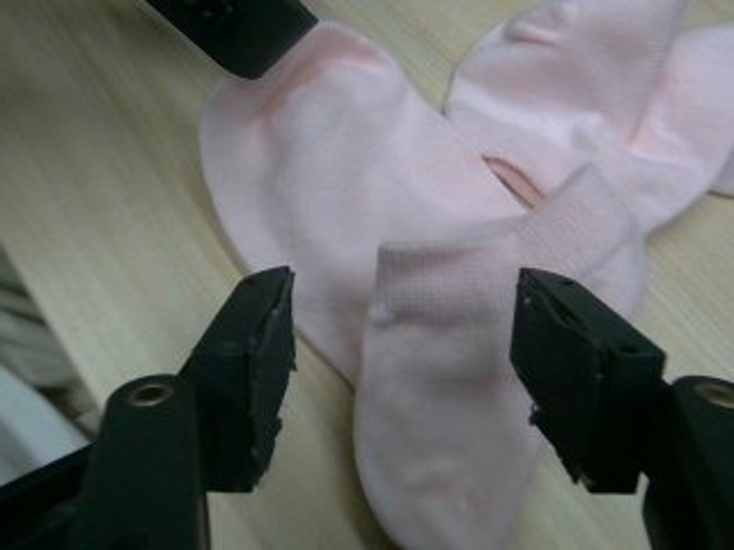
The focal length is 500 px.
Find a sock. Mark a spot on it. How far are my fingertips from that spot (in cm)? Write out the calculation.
Where the fingertips would meet: pixel (401, 303), depth ≈ 11.2 cm
Sock: pixel (448, 443), depth ≈ 9.9 cm
Forward = object depth - fingertip depth = 9.9 - 11.2 = -1.3 cm
Right of the fingertips ≈ 0.8 cm
Down from the fingertips ≈ 2.7 cm
Distance = √(forward² + right² + down²) = √((-1.3)² + 0.8² + 2.7²) = 3.1 cm
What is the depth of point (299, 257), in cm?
13.3
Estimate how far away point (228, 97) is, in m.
0.151
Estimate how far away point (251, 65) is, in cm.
12.2
